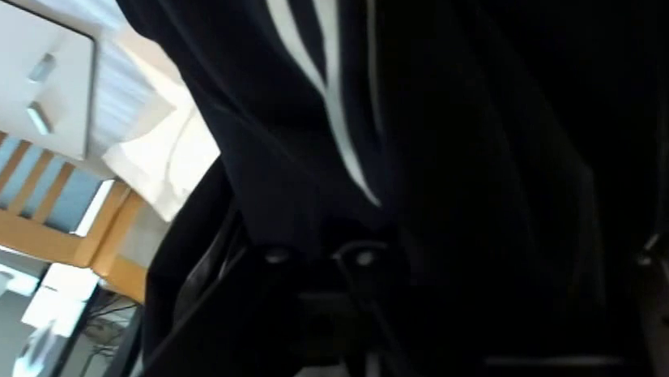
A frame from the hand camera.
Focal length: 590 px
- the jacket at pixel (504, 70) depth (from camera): 4.2 in
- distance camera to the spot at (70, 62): 31.4 in
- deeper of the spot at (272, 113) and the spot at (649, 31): the spot at (272, 113)
